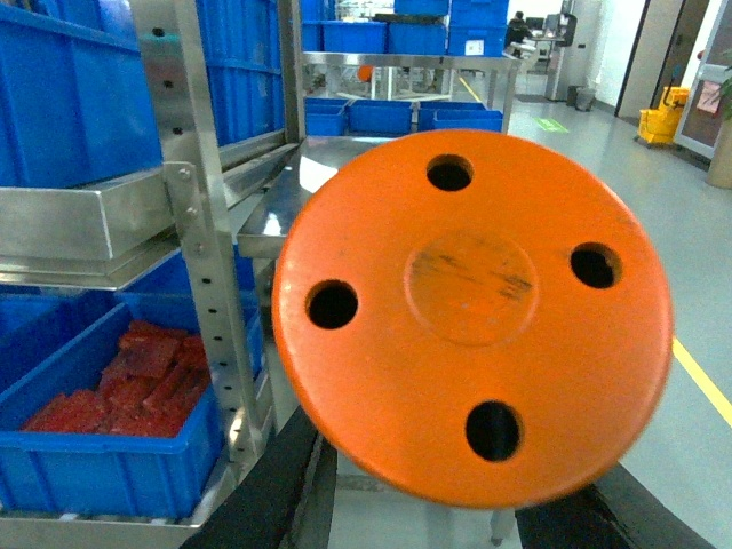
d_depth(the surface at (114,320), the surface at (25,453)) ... 37 centimeters.
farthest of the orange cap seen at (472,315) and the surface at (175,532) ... The surface at (175,532).
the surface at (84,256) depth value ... 44 centimeters.
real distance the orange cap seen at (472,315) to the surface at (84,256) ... 47 centimeters.
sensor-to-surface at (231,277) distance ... 64 centimeters.
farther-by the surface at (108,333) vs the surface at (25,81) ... 59 centimeters.
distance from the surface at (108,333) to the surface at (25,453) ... 38 centimeters.
